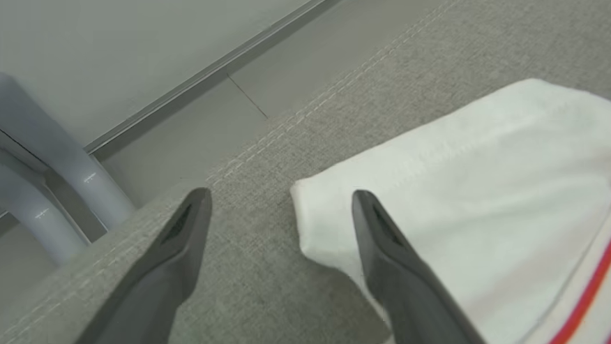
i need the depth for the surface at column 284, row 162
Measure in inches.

Roughly 6.0 inches.

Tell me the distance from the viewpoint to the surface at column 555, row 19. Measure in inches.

Roughly 8.2 inches.

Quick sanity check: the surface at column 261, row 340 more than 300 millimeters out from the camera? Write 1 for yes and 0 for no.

0

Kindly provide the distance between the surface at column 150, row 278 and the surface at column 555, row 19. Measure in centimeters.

Roughly 25.0 centimeters.

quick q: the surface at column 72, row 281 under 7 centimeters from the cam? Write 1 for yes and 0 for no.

0

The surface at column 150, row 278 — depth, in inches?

Roughly 2.8 inches.

